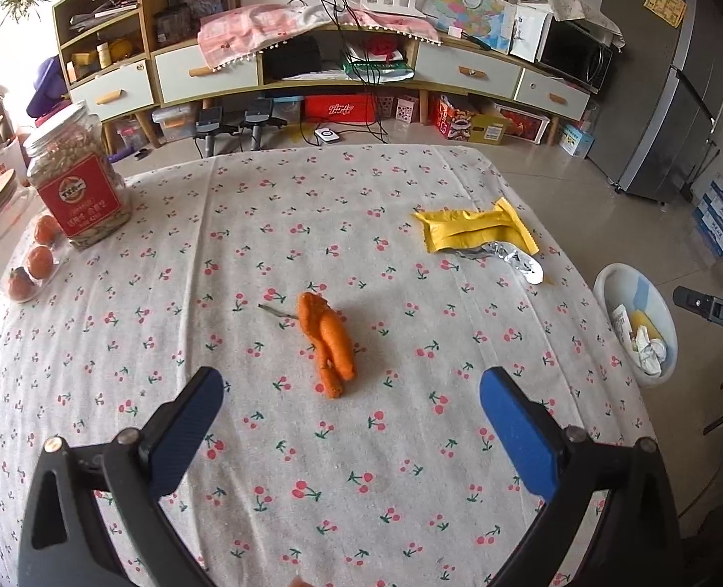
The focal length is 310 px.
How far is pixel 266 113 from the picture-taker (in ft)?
2.87

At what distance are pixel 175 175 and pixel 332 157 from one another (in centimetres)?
20.2

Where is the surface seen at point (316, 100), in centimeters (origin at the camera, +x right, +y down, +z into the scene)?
(-16.5, -72.2, 97.9)

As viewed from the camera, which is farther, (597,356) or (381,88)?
(381,88)

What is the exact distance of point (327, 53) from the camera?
2.965 ft

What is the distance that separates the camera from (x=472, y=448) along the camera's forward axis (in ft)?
0.61

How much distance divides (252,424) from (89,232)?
0.915ft

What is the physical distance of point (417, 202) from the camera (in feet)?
1.05

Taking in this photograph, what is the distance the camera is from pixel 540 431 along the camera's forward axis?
0.227ft

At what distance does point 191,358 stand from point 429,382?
17.5 centimetres

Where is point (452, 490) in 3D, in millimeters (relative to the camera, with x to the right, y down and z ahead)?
(62, 131, 168)

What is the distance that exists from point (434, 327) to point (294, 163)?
252 millimetres

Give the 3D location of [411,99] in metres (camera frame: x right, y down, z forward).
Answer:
(0.209, -0.781, 1.052)

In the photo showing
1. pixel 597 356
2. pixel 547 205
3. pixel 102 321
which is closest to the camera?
pixel 102 321

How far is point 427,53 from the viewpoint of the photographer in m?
0.83

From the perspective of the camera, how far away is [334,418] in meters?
0.19

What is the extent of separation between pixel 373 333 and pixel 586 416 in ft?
0.67

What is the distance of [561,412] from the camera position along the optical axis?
0.20 m

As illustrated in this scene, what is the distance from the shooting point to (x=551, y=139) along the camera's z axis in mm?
1235

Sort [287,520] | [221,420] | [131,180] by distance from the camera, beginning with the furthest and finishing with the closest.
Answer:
1. [131,180]
2. [221,420]
3. [287,520]

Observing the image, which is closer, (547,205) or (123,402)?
(123,402)

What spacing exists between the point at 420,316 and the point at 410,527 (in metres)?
0.16

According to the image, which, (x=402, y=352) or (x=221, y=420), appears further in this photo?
(x=402, y=352)
